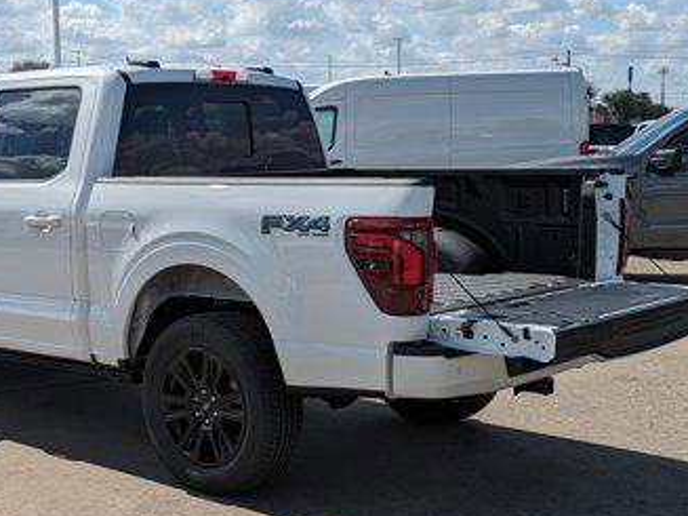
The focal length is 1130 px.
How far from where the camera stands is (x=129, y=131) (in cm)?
569

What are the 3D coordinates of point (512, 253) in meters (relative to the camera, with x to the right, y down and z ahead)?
(0.91, -0.02, 6.16)

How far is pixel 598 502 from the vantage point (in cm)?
518

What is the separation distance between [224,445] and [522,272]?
200 cm

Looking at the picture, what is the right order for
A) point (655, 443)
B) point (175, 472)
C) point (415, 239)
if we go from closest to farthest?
point (415, 239) < point (175, 472) < point (655, 443)

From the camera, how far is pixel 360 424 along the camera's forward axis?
662 cm

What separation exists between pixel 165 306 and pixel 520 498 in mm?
1908

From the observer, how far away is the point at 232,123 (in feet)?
20.2

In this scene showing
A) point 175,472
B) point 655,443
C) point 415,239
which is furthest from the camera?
point 655,443

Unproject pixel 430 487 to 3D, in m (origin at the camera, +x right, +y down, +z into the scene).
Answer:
(0.41, 1.10, 5.40)

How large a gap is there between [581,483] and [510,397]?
185cm

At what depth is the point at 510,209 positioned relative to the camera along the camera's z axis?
6.15 m

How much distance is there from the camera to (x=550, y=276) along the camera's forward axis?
6.02 metres

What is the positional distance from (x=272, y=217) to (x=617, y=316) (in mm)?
1519

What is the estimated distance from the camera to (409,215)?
14.5ft

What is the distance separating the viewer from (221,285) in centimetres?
508

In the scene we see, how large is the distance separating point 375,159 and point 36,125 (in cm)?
960

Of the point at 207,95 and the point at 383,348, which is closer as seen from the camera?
the point at 383,348

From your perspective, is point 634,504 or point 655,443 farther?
point 655,443

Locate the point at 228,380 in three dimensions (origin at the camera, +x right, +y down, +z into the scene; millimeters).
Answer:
(-522, 550, 5039)

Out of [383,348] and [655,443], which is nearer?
[383,348]

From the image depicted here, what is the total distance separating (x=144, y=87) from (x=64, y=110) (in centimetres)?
45

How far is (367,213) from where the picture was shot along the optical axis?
445cm
